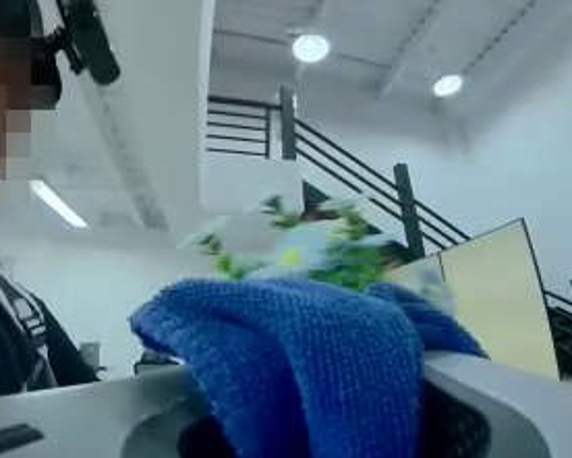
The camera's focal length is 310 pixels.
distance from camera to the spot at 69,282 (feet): 12
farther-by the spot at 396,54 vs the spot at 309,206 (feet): 5
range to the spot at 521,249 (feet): 6
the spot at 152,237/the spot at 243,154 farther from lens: spot at 152,237
